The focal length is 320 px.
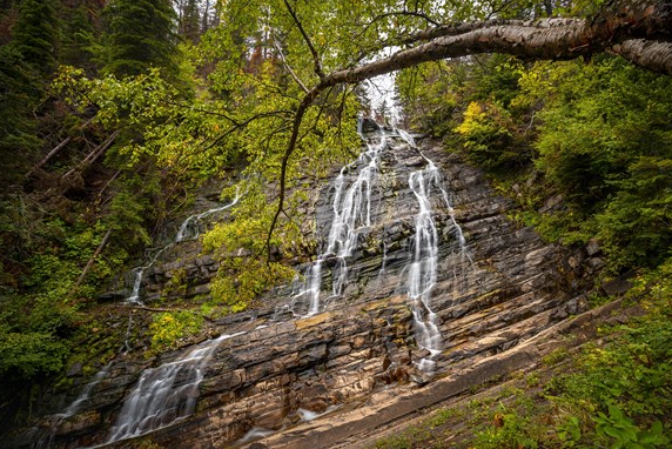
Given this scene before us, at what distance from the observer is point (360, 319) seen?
387 inches

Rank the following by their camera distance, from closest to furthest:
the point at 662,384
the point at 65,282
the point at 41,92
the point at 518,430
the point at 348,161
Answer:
the point at 662,384 < the point at 518,430 < the point at 348,161 < the point at 65,282 < the point at 41,92

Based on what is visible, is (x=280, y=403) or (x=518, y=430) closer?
(x=518, y=430)

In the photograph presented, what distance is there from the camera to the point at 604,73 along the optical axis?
8895mm

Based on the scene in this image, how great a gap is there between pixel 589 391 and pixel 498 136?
46.9 feet

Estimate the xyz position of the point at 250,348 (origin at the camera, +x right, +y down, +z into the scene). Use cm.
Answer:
(-251, 366, 955)

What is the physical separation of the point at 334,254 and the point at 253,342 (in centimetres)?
521

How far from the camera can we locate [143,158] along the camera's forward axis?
54.8ft

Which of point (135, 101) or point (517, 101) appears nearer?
point (135, 101)

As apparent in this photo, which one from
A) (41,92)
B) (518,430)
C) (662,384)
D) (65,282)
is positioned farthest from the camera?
(41,92)

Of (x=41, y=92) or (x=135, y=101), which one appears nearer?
(x=135, y=101)

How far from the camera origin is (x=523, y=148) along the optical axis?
14.2 metres

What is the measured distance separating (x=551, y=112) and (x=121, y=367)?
16.3 m

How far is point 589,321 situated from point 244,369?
8.34 metres

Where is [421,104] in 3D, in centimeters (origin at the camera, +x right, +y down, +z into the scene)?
(569, -802, 2128)

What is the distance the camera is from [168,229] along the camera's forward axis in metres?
16.3

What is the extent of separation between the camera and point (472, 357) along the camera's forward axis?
7.99m

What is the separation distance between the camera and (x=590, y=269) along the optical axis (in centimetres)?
872

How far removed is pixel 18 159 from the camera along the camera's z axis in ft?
35.1

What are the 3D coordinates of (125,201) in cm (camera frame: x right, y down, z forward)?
(-904, -99, 1397)

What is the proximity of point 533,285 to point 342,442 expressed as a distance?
23.9 ft

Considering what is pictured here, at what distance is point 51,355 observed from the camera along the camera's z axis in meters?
9.90

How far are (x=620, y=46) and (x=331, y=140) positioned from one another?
395 cm
